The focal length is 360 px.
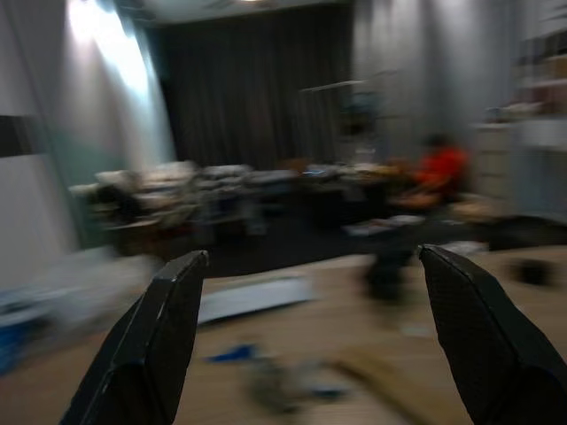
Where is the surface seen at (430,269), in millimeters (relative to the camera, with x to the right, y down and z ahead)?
(41, 17, 100)

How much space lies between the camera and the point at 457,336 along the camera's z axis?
0.276 ft

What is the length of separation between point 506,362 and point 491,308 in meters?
0.011

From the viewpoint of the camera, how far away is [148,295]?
0.078 m

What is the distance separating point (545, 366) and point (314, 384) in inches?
14.83

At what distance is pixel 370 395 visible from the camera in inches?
14.90

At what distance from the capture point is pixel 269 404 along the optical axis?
372mm

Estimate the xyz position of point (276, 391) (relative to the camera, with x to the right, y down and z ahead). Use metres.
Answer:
(-0.008, 0.200, 0.389)

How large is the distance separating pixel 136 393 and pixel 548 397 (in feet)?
0.238

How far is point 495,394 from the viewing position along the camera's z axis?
6.9cm

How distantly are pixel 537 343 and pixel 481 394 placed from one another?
0.017 m

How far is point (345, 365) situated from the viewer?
1.384 feet

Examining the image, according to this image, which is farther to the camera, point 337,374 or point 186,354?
point 337,374

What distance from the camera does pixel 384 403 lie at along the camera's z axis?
366mm

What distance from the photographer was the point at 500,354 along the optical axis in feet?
0.225

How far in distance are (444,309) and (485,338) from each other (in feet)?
0.061

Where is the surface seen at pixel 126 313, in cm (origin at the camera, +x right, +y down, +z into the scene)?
(-3.3, 2.2, 7.4)

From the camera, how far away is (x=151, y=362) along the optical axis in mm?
67

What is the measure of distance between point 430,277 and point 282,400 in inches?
13.17
